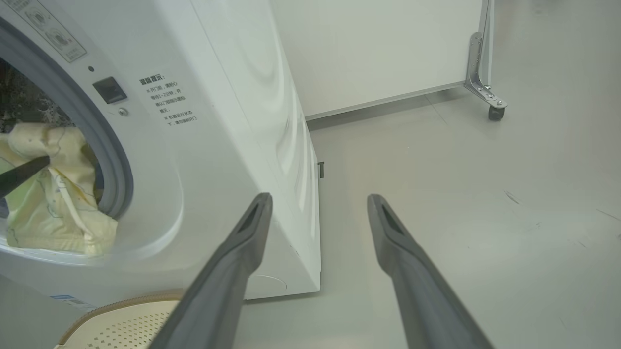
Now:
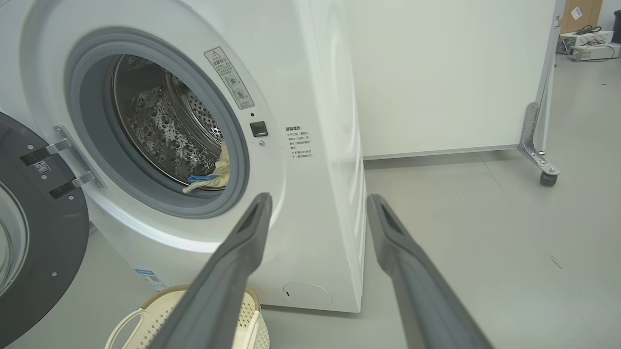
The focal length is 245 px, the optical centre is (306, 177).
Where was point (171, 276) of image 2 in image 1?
[96, 296]
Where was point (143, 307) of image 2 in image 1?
[61, 342]
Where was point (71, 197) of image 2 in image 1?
out of view
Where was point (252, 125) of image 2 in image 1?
[98, 85]
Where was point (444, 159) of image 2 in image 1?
[393, 108]
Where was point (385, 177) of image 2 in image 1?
[335, 136]
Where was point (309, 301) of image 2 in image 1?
[262, 291]
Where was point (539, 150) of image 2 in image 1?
[485, 85]
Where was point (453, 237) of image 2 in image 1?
[409, 189]
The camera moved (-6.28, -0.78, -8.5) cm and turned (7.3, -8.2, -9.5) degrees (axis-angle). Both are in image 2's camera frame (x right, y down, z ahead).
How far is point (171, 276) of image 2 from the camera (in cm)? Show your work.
In image 1: (96, 296)
Lens distortion: too large to triangulate
Depth ≈ 57.0 cm
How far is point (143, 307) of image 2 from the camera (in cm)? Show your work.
In image 1: (61, 342)
Lens distortion: too large to triangulate
Depth ≈ 48.9 cm
